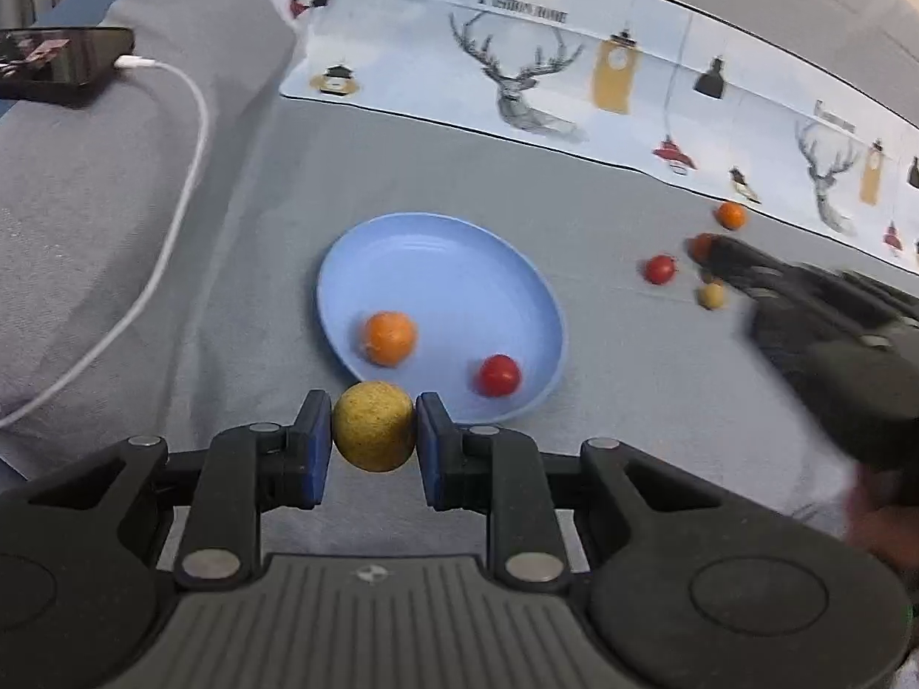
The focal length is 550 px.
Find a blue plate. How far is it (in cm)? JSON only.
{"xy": [428, 257], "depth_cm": 46.4}
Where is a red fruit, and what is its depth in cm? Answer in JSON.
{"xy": [497, 374], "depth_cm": 38.1}
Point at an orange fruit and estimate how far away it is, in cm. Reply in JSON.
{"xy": [389, 336], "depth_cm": 37.1}
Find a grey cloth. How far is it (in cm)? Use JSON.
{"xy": [244, 191], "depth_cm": 48.4}
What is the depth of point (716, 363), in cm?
46.1
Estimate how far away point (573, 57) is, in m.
0.695
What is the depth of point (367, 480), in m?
0.328
